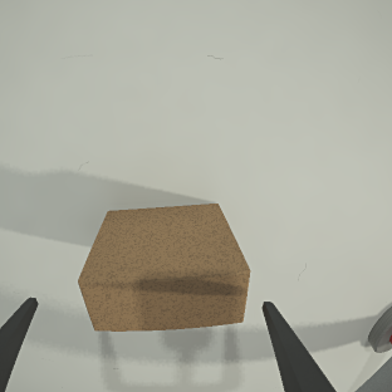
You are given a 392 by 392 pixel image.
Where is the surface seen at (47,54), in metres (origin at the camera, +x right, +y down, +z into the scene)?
(-0.084, -0.083, 0.122)

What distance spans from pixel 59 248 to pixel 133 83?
0.397ft

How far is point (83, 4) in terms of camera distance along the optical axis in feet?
0.376

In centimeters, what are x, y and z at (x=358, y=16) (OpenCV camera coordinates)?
(11.6, -12.3, 13.2)

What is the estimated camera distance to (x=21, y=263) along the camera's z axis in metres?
0.168

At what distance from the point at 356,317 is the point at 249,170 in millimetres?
222

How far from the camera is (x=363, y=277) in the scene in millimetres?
215

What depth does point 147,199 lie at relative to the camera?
162 millimetres

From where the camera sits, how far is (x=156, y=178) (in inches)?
6.22

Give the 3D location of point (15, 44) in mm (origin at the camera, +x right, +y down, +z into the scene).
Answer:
(-106, -93, 116)

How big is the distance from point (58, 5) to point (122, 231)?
0.138 m

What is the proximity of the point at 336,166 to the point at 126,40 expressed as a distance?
15.7 centimetres

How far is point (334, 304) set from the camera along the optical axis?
22.3 centimetres

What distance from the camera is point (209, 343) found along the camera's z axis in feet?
0.717

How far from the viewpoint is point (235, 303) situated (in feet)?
0.352

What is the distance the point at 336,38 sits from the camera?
137 millimetres
